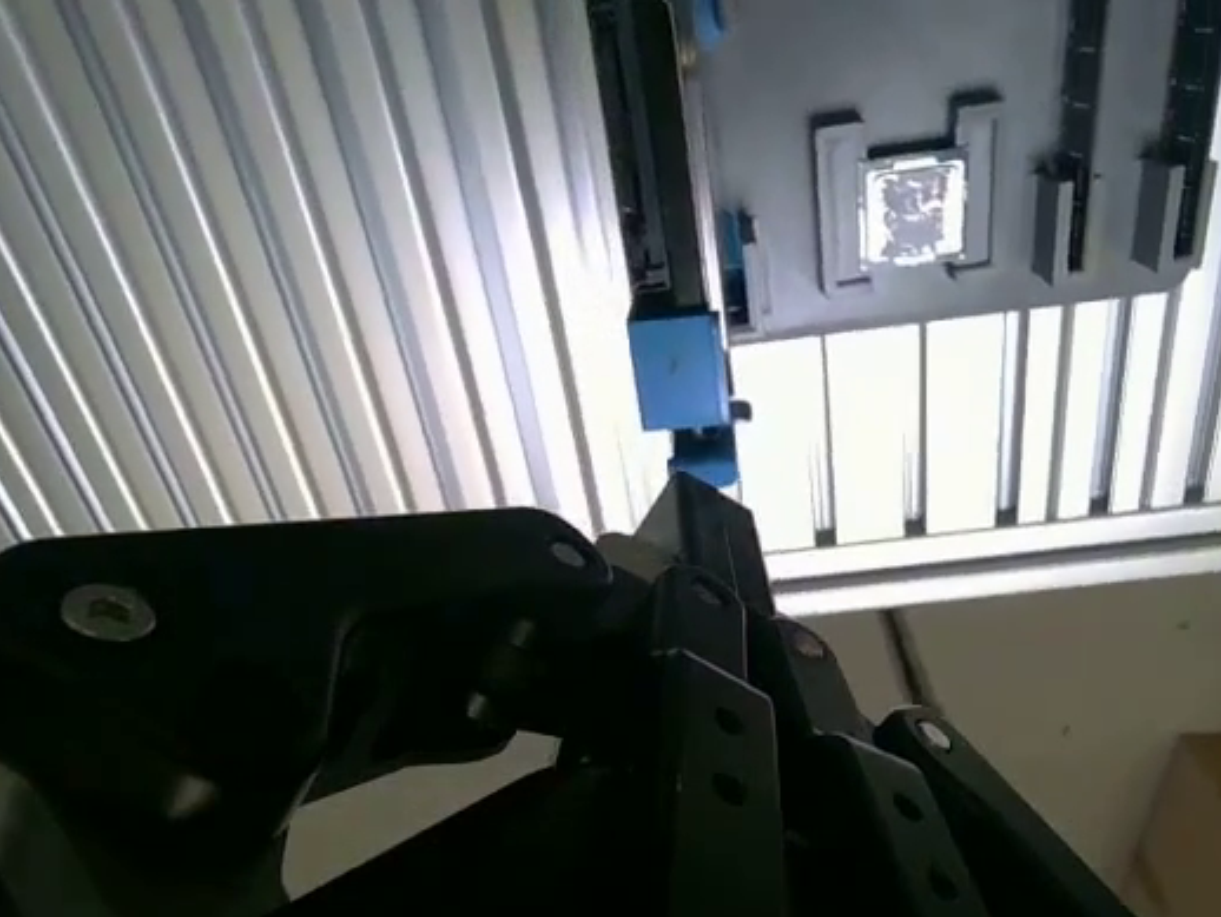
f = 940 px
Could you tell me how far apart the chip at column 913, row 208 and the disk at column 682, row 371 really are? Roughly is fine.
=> 16 centimetres
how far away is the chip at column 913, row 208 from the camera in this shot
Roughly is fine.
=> 32 centimetres
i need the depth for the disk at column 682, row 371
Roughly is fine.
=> 21 centimetres
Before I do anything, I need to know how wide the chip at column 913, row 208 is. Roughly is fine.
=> 3 centimetres
